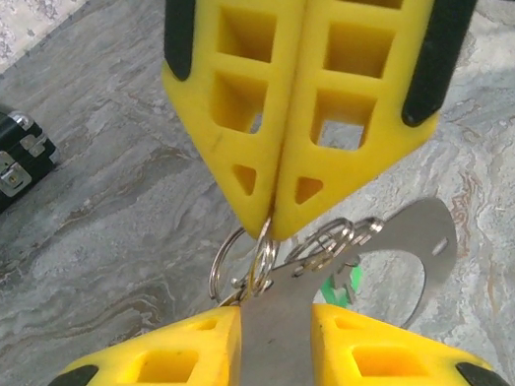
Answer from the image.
Question: Which way must you shift to be aligned with the black case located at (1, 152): left or right?
Answer: left

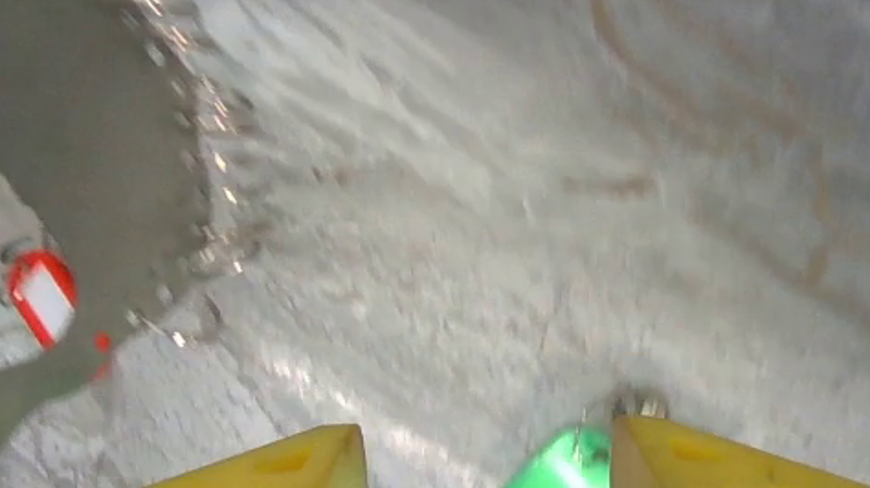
Question: Which way must you shift to be aligned with the red-tagged key: left or right?
Answer: left

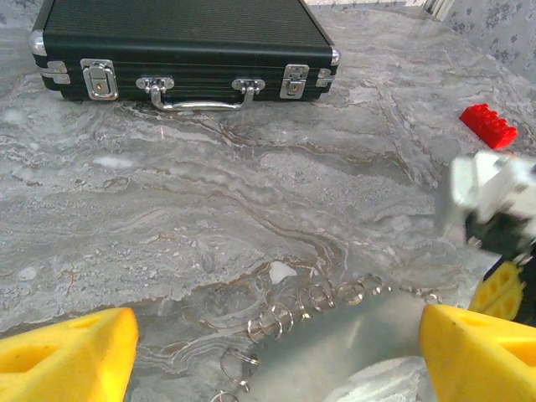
Question: Which way must you shift to be aligned with the red studded block: left or right?
Answer: right

